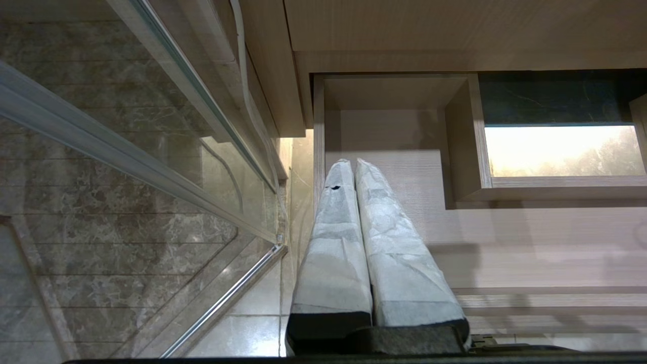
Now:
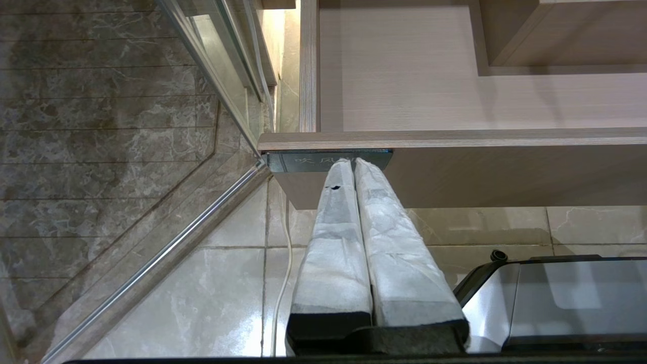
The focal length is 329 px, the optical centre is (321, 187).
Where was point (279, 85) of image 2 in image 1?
[289, 176]
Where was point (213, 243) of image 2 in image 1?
[237, 312]
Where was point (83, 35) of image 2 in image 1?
[126, 128]
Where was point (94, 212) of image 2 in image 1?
[140, 286]
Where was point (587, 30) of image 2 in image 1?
[520, 192]
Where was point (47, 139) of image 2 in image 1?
[98, 222]
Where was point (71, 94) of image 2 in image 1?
[116, 181]
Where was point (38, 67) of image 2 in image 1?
[88, 157]
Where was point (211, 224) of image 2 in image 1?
[236, 297]
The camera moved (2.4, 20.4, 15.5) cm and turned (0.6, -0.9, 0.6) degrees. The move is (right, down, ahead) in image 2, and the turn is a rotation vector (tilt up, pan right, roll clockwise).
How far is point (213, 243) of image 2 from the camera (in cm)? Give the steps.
Same point in image 1: (237, 312)
Lens distortion: small
Corrected for the turn = (237, 312) rotated by (-0.6, 0.9, -0.6) degrees = (243, 316)
Parallax in y = 316 - 243 = 73 px
Pixels from centre = 316 - 187 = 129 px
Depth = (focal length × move down - pixels from centre × move ahead) / parallax = (329 × 20.4 - 129 × 15.5) / 73 = (6711.6 - 1999.5) / 73 = 4712.1 / 73 = 64.5 cm
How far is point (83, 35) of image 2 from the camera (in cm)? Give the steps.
Same point in image 1: (126, 128)
Lens distortion: small
Corrected for the turn = (126, 128) rotated by (-0.6, 0.9, -0.6) degrees = (133, 134)
Parallax in y = 134 - 35 = 99 px
Pixels from centre = 134 - 187 = -53 px
Depth = (focal length × move down - pixels from centre × move ahead) / parallax = (329 × 20.4 - (-53) × 15.5) / 99 = (6711.6 - (-821.5)) / 99 = 7533.1 / 99 = 76.1 cm
